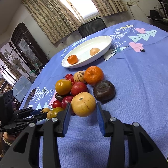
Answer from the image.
Operator: Hey, how wide's the speckled yellow fruit @ (83, 106)? [centimeters] Answer in JSON.
Robot: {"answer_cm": 3.6}
Operator: Quick one: depth of the white plate @ (105, 42)? [centimeters] Answer in JSON.
Robot: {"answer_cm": 32.2}
